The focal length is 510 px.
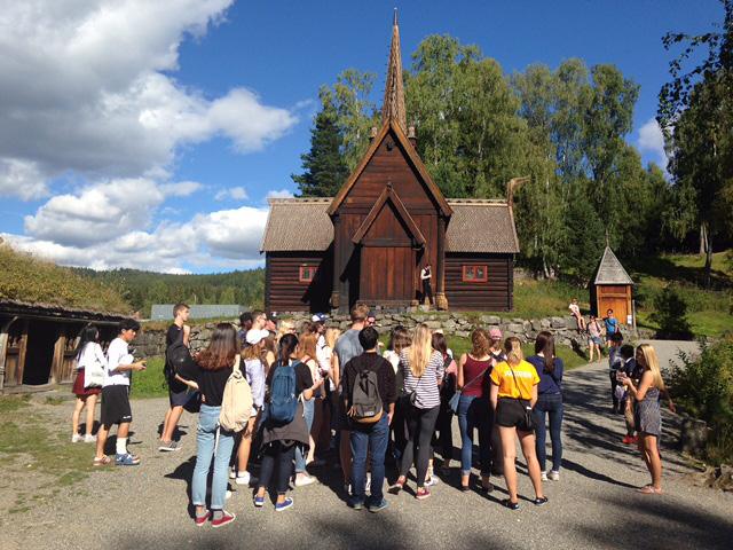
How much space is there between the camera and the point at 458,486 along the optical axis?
21.2ft

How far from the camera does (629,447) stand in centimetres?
855

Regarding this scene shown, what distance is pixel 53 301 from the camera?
15.1 meters

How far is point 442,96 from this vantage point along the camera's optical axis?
127 ft

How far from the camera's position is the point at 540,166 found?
38.0m

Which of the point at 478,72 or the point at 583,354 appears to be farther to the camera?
the point at 478,72

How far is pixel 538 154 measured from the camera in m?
39.3

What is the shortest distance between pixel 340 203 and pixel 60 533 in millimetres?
19799

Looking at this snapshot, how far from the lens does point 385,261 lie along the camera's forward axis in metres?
21.9

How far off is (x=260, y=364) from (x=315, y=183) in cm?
4591

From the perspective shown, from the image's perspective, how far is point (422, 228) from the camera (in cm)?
2364

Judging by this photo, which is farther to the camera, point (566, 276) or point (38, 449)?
point (566, 276)

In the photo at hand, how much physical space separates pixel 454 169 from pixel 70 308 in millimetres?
29860

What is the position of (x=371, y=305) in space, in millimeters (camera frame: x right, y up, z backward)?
(221, -1302, -21750)

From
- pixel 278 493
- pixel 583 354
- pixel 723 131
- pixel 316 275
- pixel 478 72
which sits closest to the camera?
pixel 278 493

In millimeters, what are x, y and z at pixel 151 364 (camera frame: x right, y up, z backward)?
(-7725, -3234, -18234)

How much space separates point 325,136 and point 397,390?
4366cm

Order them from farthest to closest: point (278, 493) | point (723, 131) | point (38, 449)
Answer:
point (723, 131) → point (38, 449) → point (278, 493)

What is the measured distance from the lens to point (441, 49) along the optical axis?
3978 cm

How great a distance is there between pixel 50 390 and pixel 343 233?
13.3 m

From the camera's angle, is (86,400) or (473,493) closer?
(473,493)

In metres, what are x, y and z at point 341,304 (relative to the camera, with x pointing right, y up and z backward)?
(-1.12, -1.33, -23.00)

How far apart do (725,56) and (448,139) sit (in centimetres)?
2851
